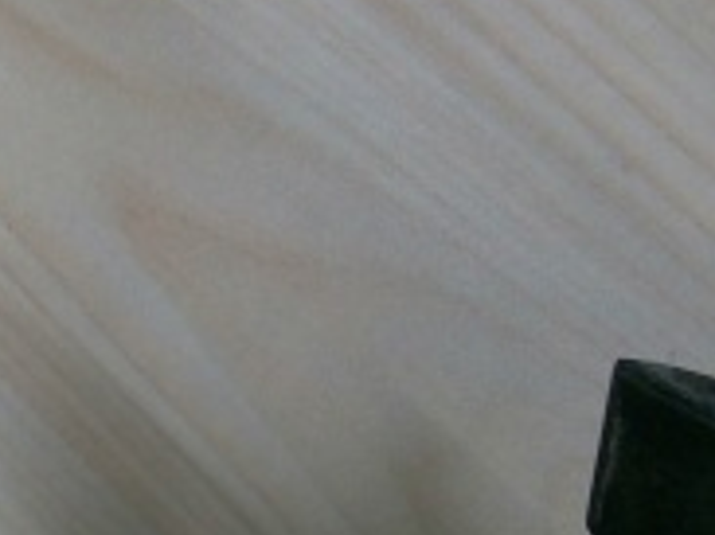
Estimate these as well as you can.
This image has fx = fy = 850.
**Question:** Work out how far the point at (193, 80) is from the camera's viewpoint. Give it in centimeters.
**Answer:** 13.3 cm

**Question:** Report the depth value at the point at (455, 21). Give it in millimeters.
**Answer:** 142 mm

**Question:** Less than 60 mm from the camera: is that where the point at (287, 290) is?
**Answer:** nope

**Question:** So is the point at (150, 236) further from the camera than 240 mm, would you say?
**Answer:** nope

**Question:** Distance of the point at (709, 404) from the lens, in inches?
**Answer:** 3.4 in

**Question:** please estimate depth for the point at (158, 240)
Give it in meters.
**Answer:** 0.127 m

